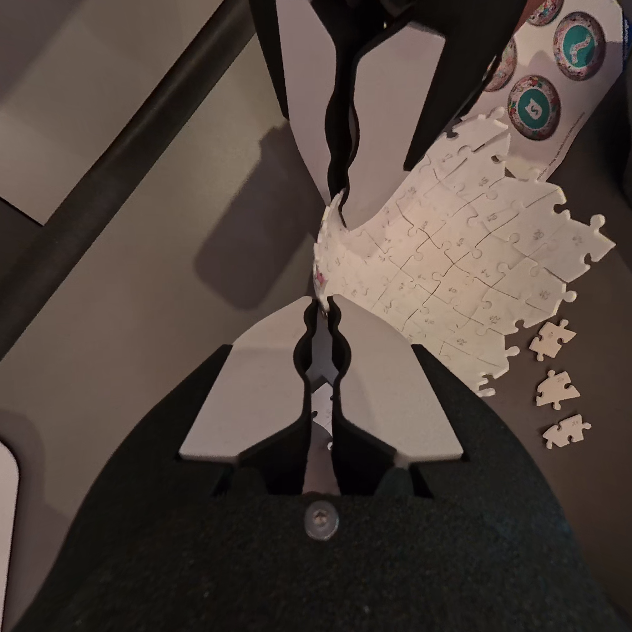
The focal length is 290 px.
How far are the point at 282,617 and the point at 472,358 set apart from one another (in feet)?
0.52

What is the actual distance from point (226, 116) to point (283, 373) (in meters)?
0.17

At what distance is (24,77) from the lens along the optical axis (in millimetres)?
164

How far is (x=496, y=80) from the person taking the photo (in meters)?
0.20

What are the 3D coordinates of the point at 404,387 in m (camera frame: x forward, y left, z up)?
(0.078, -0.025, -0.020)

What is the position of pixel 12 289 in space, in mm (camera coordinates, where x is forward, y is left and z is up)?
(172, 174, 14)

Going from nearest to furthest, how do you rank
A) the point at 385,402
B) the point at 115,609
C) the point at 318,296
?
the point at 115,609, the point at 385,402, the point at 318,296

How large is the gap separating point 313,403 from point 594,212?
267 mm

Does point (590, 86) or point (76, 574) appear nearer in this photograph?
point (76, 574)

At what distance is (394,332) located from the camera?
0.328ft

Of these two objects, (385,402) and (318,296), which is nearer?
(385,402)

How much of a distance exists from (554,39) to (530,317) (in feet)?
0.70

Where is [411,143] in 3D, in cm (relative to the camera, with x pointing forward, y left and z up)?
(10.5, -3.5, 6.3)

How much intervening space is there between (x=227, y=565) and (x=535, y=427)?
28.0 centimetres

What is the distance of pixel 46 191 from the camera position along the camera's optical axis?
170mm

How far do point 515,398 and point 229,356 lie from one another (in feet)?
0.79

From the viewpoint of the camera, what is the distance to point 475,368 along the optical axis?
0.528 ft

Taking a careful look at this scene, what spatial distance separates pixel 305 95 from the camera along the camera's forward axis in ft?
0.39

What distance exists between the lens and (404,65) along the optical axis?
0.09m

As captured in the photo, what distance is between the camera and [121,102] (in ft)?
0.56

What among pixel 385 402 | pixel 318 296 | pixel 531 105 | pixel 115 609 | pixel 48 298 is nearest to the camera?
pixel 115 609

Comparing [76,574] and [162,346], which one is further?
[162,346]

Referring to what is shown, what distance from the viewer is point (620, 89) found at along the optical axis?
0.22 metres
